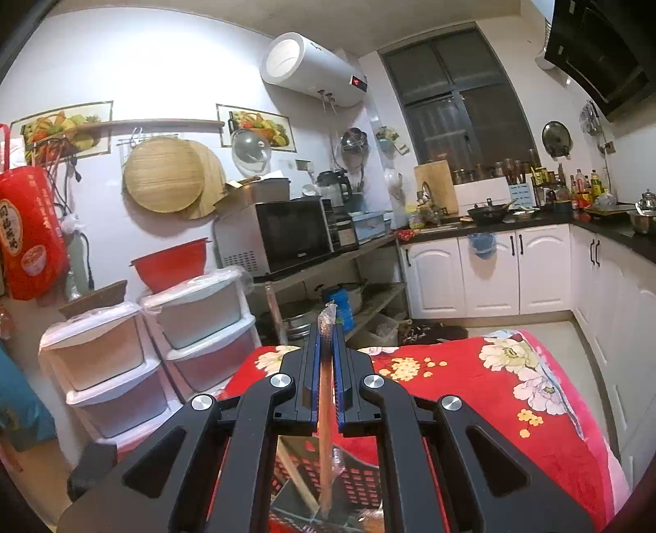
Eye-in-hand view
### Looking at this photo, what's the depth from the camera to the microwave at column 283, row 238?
About 0.941 m.

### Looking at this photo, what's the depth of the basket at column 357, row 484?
About 0.203 m.

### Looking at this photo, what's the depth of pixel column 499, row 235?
About 1.303 m.

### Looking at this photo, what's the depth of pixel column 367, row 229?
About 1.532 m.

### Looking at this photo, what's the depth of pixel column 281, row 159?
About 1.457 m.

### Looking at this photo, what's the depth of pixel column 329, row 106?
About 1.804 m.

